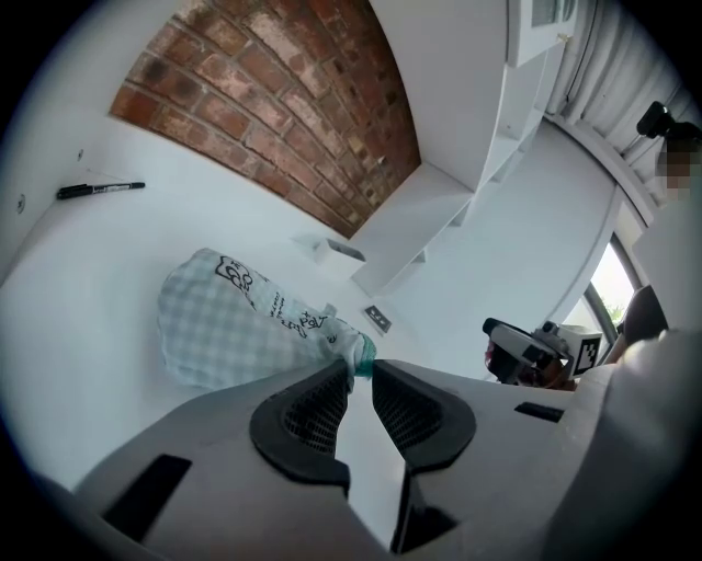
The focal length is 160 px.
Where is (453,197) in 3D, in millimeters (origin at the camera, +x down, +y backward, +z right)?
(-272, -474, 325)

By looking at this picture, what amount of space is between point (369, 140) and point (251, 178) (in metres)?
0.364

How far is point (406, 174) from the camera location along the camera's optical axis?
2.210ft

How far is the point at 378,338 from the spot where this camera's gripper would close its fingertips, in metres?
0.281

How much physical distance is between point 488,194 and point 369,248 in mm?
690

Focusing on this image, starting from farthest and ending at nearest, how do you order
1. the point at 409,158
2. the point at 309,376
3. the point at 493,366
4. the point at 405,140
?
the point at 409,158, the point at 405,140, the point at 493,366, the point at 309,376

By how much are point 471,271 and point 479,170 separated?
54.6 cm

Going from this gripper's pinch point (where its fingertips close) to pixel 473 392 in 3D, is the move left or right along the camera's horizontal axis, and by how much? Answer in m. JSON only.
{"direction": "right", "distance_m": 0.043}

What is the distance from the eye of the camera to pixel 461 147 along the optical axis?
1.083ft

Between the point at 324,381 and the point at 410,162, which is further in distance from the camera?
the point at 410,162

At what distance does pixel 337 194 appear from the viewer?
53.9 centimetres

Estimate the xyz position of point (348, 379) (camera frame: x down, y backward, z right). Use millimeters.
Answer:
(65, -98, -5)

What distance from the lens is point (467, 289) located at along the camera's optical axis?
764mm

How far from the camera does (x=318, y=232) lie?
0.499m

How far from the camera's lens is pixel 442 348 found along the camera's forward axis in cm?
80.9

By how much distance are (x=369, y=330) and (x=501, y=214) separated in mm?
948

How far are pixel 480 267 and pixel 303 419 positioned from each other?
96.1 cm

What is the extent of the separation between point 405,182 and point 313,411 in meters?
0.674

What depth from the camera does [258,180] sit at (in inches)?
13.22

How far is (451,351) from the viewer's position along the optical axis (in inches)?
31.24

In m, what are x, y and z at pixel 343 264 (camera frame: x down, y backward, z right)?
(-0.041, -0.459, -0.033)

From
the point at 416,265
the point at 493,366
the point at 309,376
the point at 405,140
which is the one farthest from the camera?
the point at 416,265

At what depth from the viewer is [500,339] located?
0.564ft

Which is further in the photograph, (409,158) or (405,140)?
(409,158)

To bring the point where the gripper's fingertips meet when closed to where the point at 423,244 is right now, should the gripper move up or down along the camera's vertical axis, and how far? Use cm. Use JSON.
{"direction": "up", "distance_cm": 16.5}

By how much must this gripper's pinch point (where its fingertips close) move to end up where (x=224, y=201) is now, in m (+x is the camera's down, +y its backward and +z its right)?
(-0.205, -0.144, -0.261)

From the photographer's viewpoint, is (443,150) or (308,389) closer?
(308,389)
